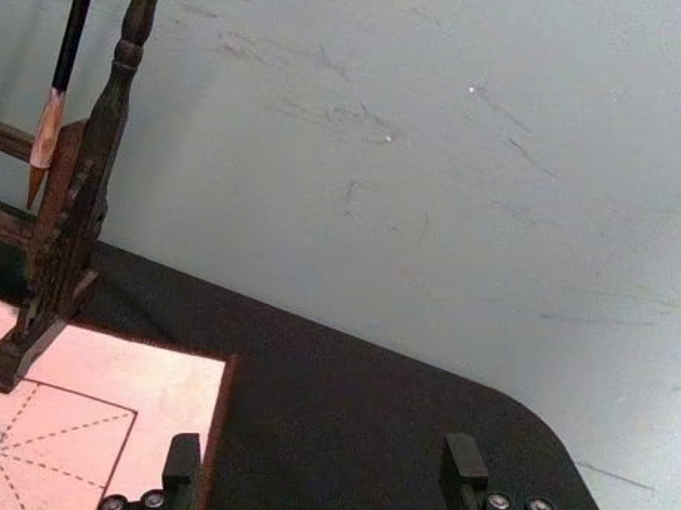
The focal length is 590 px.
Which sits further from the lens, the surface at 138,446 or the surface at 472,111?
surface at 472,111
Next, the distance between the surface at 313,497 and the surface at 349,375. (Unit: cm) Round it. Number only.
12
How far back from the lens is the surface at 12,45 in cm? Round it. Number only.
37
